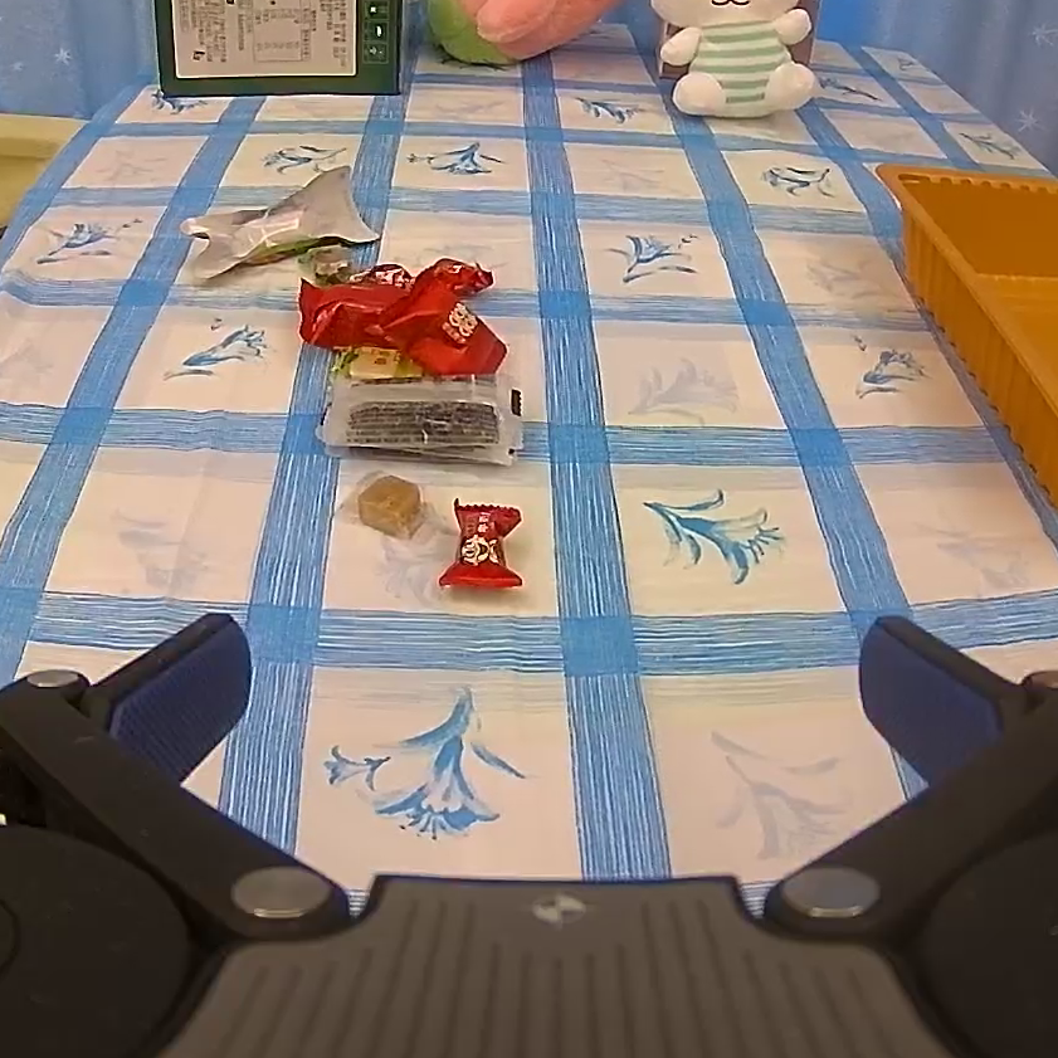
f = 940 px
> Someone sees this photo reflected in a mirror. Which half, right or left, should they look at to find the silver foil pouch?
right
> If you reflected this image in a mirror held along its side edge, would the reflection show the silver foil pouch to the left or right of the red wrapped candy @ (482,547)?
right
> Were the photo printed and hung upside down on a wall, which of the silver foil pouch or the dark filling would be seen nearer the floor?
the silver foil pouch
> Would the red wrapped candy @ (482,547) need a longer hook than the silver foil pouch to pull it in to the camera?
no
